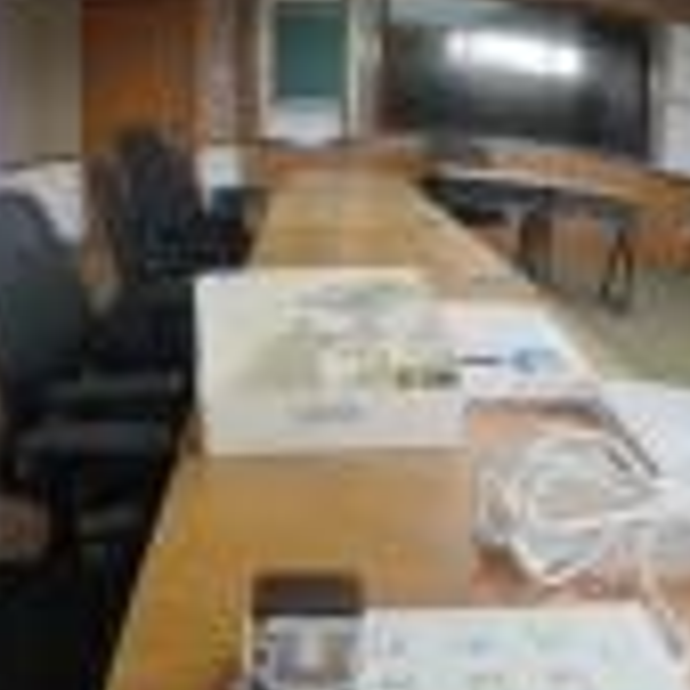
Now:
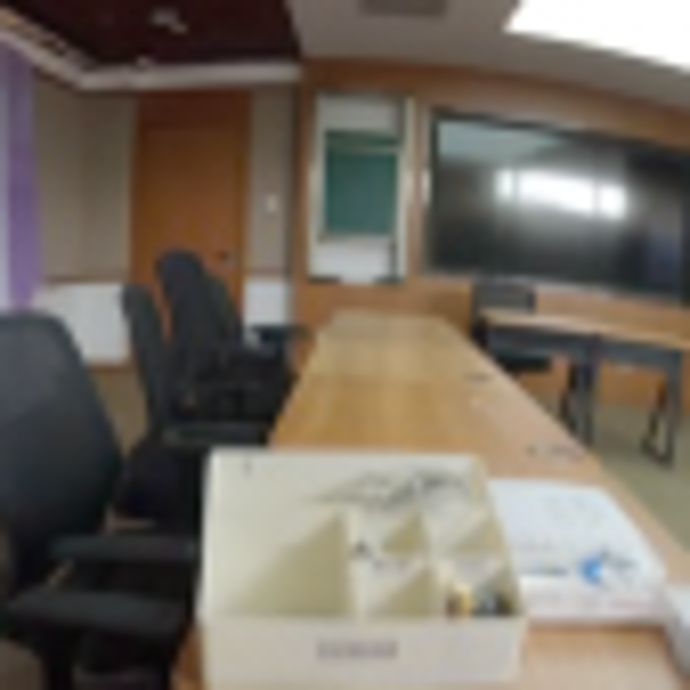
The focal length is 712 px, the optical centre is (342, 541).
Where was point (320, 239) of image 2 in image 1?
[271, 104]
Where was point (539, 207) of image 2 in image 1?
[492, 67]
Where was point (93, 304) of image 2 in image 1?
[52, 184]
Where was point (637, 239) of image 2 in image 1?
[591, 98]
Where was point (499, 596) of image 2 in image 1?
[441, 371]
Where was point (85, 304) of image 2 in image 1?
[45, 184]
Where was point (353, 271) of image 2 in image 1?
[305, 134]
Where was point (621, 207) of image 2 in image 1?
[574, 67]
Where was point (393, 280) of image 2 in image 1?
[346, 140]
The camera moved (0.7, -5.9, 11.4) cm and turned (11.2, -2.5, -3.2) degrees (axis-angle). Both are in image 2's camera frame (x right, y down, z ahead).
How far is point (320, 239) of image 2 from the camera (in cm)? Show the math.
Same point in image 1: (271, 104)
Lens distortion: too large to triangulate
Depth ≈ 516.7 cm
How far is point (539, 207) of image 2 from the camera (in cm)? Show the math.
Same point in image 1: (492, 67)
Lens distortion: too large to triangulate
Depth ≈ 499.3 cm
